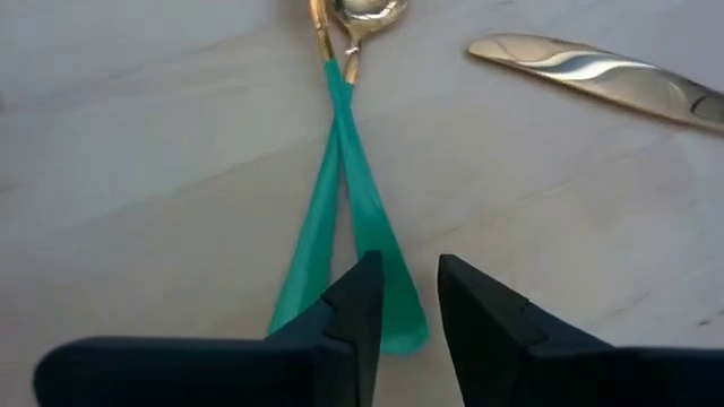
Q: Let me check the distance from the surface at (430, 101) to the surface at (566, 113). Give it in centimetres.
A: ~5.3 centimetres
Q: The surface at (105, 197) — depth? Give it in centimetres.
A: ~12.9 centimetres
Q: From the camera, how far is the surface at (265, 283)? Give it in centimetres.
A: ~12.7 centimetres
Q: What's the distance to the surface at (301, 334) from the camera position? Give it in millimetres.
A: ~61 millimetres
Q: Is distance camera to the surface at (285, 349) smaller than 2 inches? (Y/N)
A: Y
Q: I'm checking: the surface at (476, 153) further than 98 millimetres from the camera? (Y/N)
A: Y
